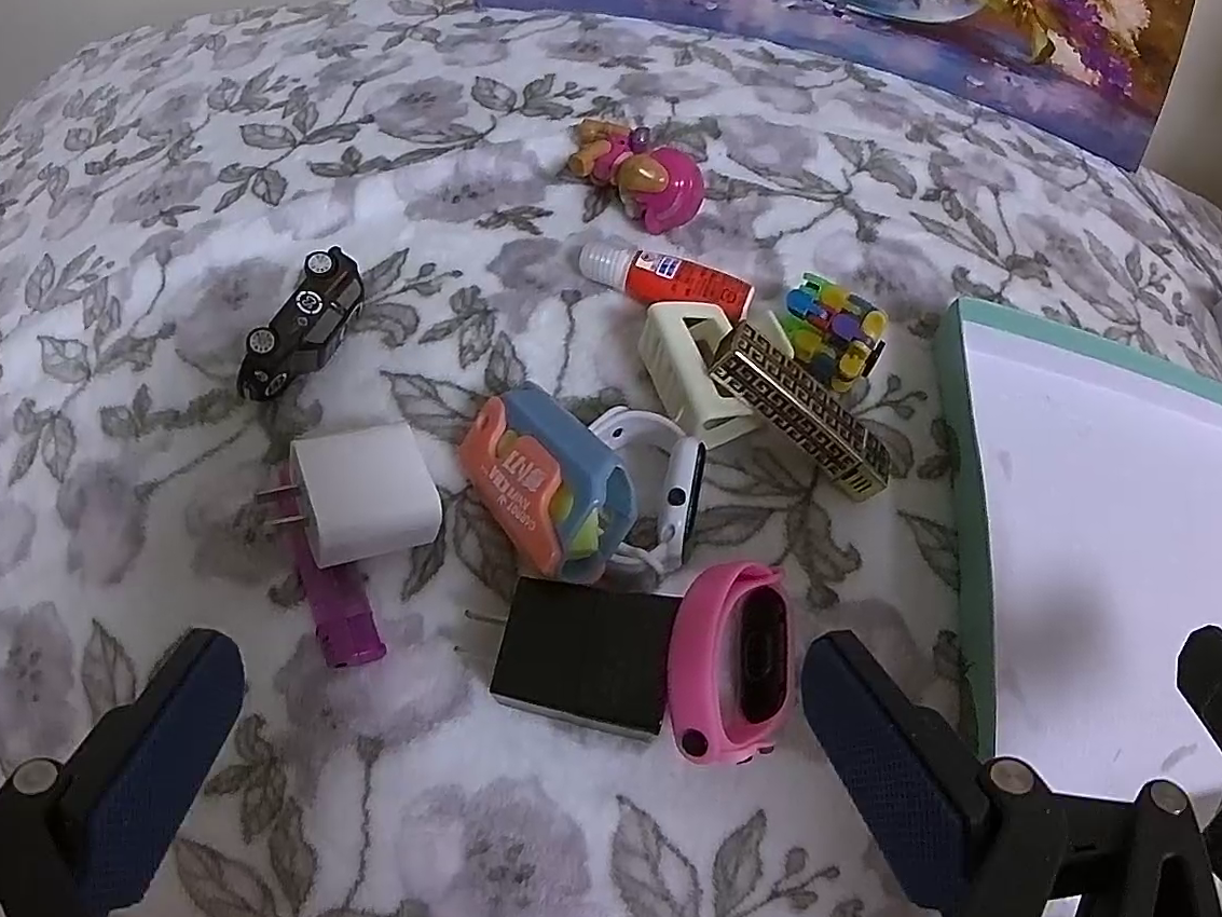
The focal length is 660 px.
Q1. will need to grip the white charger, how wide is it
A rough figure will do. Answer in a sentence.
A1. The white charger has a width of 5 cm.

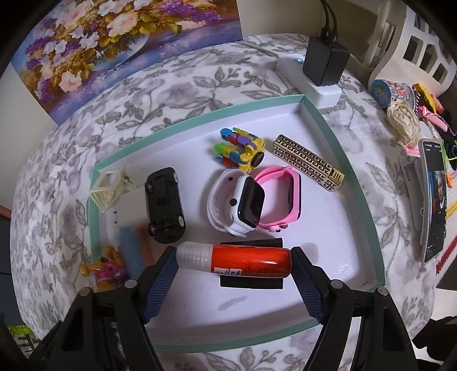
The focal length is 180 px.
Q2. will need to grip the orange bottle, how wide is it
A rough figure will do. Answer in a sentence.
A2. The orange bottle has a width of 2 cm.

